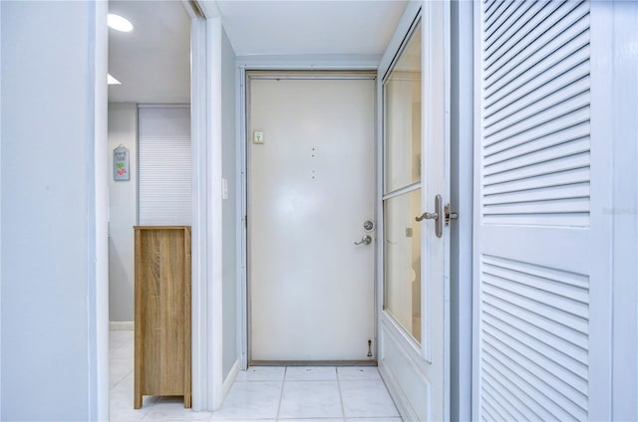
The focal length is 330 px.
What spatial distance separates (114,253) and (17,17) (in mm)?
2933

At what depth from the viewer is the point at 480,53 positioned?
3.46 feet

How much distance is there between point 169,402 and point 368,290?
1437 millimetres

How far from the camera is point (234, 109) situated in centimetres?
227

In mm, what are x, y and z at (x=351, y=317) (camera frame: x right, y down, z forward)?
(240, 794, 2410)

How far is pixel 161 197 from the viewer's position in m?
3.23

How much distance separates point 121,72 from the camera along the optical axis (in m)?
2.59

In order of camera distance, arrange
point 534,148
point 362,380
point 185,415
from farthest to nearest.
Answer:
point 362,380 → point 185,415 → point 534,148

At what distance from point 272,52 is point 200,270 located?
1.58m

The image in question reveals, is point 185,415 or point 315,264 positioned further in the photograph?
point 315,264

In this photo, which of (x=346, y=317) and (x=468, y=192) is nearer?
(x=468, y=192)

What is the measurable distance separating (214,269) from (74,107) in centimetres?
119

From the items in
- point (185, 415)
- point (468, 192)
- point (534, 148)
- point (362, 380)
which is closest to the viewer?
point (534, 148)

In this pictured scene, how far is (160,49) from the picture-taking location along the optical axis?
226 centimetres

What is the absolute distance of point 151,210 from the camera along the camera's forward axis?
3209mm

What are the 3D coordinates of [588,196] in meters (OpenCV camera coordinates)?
(0.55, -0.03, 0.66)

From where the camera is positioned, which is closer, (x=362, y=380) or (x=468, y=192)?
(x=468, y=192)

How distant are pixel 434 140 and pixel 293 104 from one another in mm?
1456

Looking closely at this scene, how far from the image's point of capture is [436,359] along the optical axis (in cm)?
120

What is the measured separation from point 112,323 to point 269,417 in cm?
223

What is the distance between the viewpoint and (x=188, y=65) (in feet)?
8.33

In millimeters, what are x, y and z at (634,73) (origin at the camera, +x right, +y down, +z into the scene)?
(565, -247, 583)

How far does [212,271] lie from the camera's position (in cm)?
179
